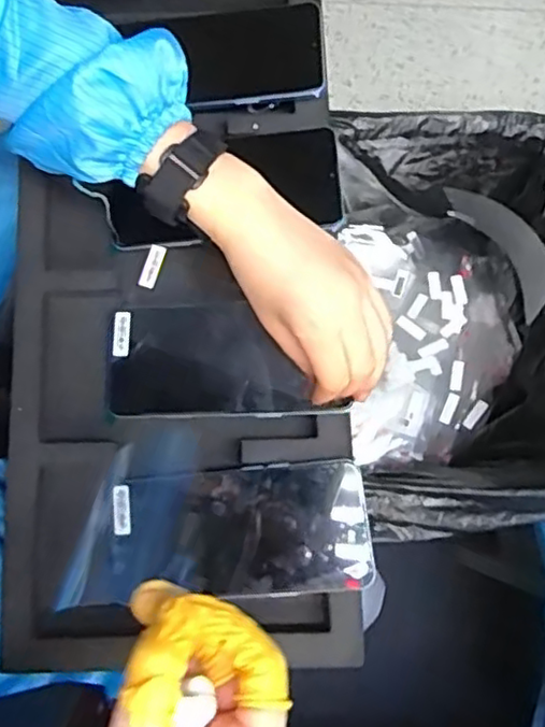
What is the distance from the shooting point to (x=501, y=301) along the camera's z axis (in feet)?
2.304

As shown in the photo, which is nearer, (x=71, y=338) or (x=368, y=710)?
(x=71, y=338)

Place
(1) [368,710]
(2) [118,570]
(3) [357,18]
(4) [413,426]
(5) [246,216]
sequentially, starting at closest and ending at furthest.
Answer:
(5) [246,216], (2) [118,570], (4) [413,426], (1) [368,710], (3) [357,18]

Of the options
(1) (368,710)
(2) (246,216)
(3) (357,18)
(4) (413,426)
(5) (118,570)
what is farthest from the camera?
(3) (357,18)

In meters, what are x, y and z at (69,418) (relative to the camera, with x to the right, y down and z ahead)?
(-0.140, 0.037, 0.465)

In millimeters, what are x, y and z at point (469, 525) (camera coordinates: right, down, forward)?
(141, 116, 538)

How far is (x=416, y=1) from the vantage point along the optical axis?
1.255 metres

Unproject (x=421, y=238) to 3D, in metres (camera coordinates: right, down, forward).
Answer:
(0.160, -0.139, 0.760)

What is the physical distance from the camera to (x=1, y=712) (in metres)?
0.329

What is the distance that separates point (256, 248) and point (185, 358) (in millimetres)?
109

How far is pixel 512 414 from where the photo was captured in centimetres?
66.4

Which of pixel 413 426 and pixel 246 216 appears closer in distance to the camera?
pixel 246 216

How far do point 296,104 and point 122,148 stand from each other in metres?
0.174

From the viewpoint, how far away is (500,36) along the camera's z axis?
123.9 cm

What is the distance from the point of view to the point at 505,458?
63.2 cm

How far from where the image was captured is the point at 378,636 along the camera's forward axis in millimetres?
1100

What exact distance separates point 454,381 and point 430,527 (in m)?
0.225

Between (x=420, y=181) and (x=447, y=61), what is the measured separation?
2.416 feet

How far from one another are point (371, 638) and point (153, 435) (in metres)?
0.746

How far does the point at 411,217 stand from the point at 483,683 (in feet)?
2.217

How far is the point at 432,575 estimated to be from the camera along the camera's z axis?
112.9 cm

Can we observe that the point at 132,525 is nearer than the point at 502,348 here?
Yes

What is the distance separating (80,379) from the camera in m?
0.473
